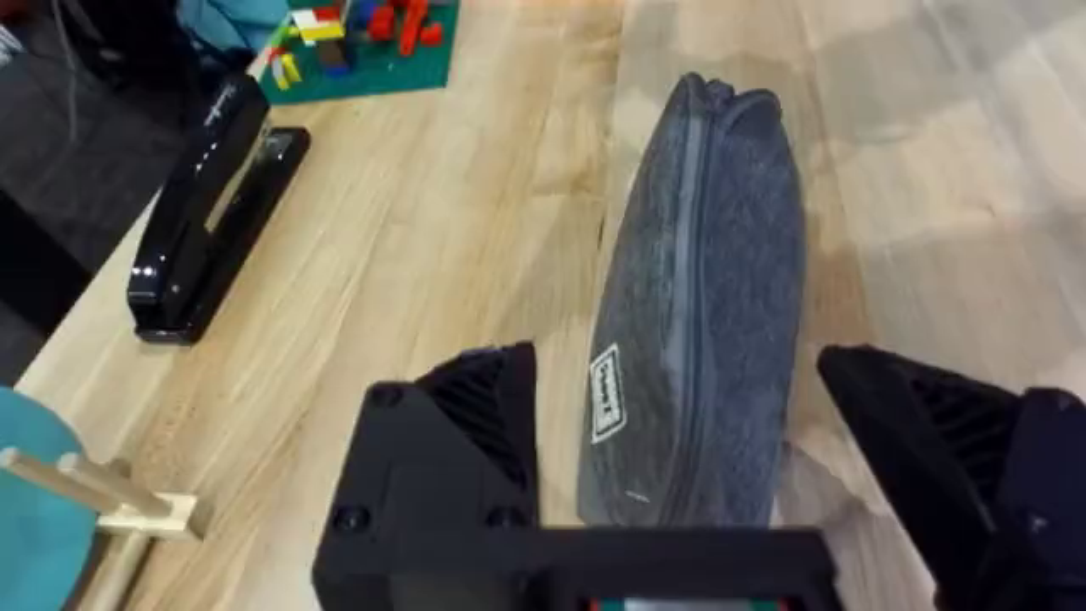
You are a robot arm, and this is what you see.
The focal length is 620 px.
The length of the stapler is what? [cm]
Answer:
16.8
